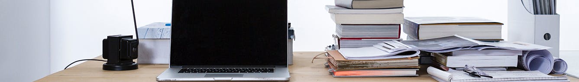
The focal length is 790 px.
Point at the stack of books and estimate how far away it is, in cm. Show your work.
Location: (452, 27)
Edge pixels: (405, 26), (501, 28)
Size in pixels = sqrt((501 - 405)^2 + (28 - 26)^2) = 96 px
Real size: about 29.4 cm
Distance from the camera = focal length * real size / size in pixels = 790 * 29.4 / 96 = 241.9 cm
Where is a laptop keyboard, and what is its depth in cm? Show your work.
Location: (227, 70)
Edge pixels: (179, 70), (273, 69)
Size in pixels = sqrt((273 - 179)^2 + (70 - 69)^2) = 94 px
Real size: about 26.7 cm
Distance from the camera = focal length * real size / size in pixels = 790 * 26.7 / 94 = 224.4 cm
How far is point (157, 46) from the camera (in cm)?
247.7
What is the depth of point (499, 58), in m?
2.233
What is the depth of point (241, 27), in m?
2.378
